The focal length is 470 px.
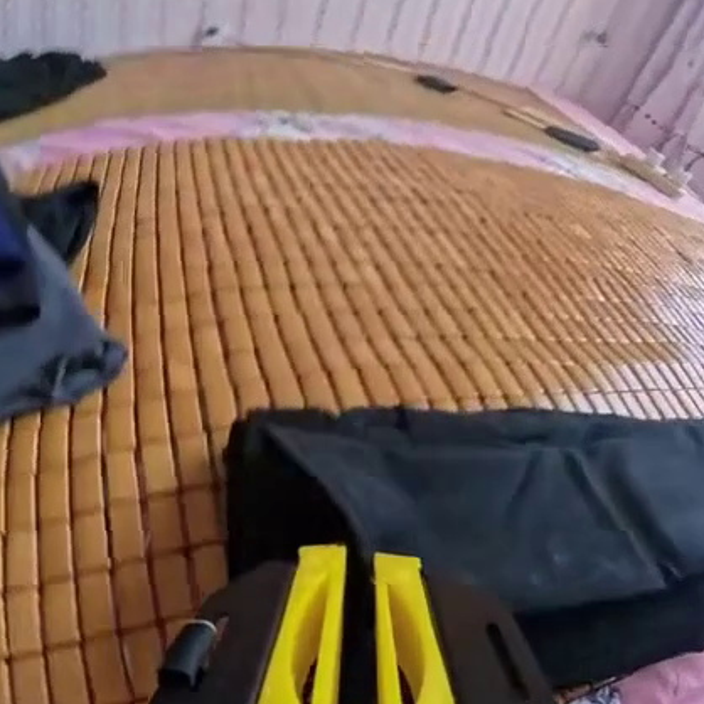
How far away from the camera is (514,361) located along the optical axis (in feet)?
1.52

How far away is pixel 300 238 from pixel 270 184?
0.16 metres

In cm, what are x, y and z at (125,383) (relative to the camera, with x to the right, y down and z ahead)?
(-18.0, 1.4, 36.3)

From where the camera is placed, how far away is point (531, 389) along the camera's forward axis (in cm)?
43.5

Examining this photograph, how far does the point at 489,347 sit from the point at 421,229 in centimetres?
23.3

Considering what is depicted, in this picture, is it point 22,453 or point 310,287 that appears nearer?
point 22,453

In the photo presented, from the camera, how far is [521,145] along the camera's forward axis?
3.652 feet

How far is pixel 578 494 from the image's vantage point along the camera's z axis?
320 mm

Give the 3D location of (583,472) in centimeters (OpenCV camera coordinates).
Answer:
(17.9, 8.2, 33.2)

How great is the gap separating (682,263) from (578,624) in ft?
2.89

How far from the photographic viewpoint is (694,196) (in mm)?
1405

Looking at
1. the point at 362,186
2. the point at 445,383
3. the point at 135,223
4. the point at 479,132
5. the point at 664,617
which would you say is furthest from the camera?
the point at 479,132

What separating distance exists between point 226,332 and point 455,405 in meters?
0.21

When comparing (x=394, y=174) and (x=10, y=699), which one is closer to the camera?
(x=10, y=699)

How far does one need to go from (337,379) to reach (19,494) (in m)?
0.26

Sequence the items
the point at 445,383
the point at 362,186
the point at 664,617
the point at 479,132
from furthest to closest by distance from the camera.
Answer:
the point at 479,132, the point at 362,186, the point at 445,383, the point at 664,617

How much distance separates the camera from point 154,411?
1.123 feet

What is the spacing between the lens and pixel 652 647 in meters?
0.24

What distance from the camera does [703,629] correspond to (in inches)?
10.05

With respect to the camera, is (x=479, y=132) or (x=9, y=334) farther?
(x=479, y=132)

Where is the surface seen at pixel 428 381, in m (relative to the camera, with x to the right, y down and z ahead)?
(0.066, 0.024, 0.412)

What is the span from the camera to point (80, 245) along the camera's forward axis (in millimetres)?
441

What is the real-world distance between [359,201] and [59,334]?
1.432 feet
